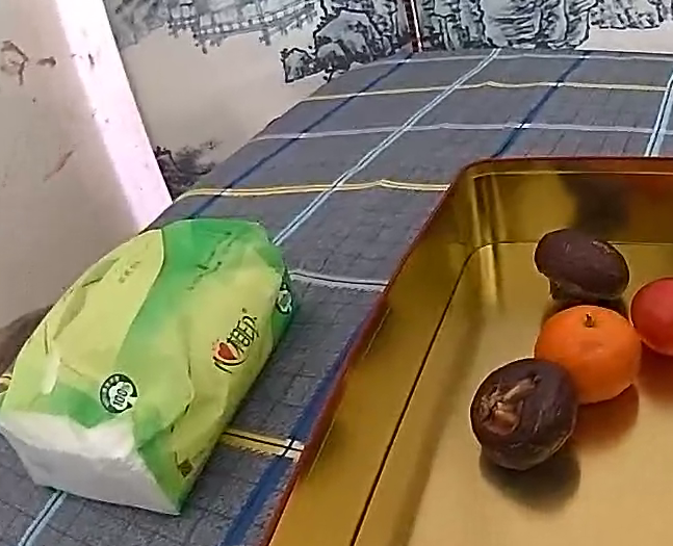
| the red fruit at x=672, y=314 to the green tissue pack at x=156, y=360 dist | 20 cm |
| the spot at pixel x=462, y=425 camera range | 23 cm |
| the green tissue pack at x=156, y=360 z distance from camera | 24 cm |
| depth diff the spot at pixel x=128, y=71 - the spot at pixel x=216, y=544 | 77 cm |
| closer to camera (the red fruit at x=672, y=314 vs the spot at pixel x=600, y=121) | the red fruit at x=672, y=314 |
| the spot at pixel x=192, y=9 depth from viewpoint | 88 cm |
| the spot at pixel x=128, y=71 / the spot at pixel x=37, y=0 distance | 21 cm |
| the spot at pixel x=81, y=125 distance to camera | 102 cm |
